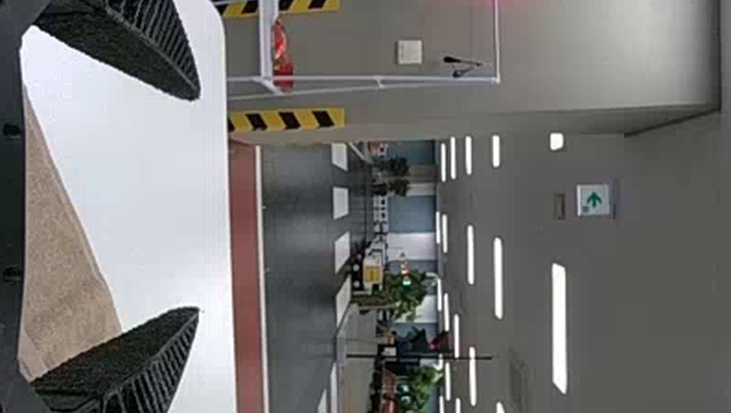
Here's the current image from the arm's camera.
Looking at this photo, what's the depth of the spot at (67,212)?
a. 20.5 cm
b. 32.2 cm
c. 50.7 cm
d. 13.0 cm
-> b
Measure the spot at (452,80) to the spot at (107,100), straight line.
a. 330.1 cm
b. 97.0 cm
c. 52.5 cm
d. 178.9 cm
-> d
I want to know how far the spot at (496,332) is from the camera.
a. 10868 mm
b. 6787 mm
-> b
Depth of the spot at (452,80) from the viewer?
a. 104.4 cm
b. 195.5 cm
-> b
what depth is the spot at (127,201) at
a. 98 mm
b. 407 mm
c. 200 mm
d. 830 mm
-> b
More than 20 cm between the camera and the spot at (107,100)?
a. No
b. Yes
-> b
